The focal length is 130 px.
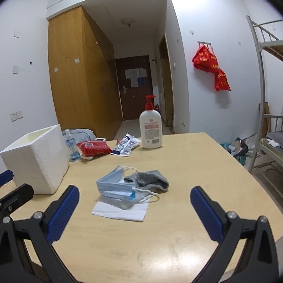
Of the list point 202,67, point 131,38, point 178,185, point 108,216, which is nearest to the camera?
point 108,216

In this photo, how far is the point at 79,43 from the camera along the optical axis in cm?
130.1

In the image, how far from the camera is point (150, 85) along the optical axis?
3.902 m

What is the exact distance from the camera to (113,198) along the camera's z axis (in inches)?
10.69

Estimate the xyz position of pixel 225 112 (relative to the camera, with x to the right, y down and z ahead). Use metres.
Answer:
(1.170, -0.419, 1.563)

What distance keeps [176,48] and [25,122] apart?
216.2 cm

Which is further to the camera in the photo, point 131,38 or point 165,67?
point 131,38

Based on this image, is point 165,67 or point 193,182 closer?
point 193,182

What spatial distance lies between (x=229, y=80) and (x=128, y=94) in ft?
10.223

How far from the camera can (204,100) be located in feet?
4.985

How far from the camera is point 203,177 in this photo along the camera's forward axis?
326 millimetres

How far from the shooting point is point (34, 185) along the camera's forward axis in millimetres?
279

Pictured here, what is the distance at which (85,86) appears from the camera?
1.546m

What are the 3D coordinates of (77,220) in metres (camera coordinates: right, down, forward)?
(-0.135, 0.168, 0.226)

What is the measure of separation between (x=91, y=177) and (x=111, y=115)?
255.1cm

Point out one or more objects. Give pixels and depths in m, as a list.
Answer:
- masks (116, 189): 0.265 m

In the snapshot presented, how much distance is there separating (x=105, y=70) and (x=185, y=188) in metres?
2.924

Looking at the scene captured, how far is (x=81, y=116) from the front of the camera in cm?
169.6
